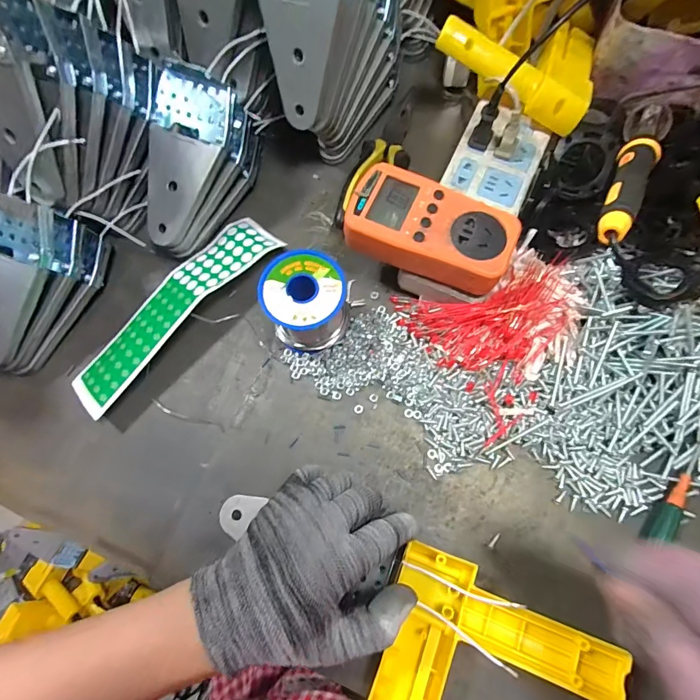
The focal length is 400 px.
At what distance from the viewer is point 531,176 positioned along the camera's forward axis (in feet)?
1.215

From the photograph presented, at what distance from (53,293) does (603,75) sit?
1.760 ft

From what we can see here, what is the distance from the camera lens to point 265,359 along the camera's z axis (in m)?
0.357

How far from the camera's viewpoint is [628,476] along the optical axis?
30.5 centimetres

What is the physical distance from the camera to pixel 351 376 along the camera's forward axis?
13.51 inches

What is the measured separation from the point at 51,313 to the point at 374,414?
29.1 centimetres

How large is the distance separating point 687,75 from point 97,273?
56.0 centimetres

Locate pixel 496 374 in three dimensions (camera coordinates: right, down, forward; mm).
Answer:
(122, 22, 332)

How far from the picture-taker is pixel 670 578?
0.152 metres

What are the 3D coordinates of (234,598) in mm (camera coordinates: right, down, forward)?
(-69, 149, 233)

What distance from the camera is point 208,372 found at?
358 millimetres

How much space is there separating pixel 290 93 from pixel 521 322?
0.268 m

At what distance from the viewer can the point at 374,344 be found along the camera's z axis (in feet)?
1.139

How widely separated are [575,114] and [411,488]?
0.360 m

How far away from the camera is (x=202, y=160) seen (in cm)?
35.4

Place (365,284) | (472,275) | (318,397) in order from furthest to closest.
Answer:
(365,284) → (318,397) → (472,275)

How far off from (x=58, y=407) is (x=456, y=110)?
0.491 meters

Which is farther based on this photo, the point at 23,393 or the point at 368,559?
the point at 23,393

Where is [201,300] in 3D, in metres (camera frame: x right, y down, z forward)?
(-0.126, -0.041, 0.349)

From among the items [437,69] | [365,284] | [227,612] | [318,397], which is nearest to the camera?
[227,612]

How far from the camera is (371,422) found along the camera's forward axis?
0.335 meters

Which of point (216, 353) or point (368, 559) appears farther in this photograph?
point (216, 353)
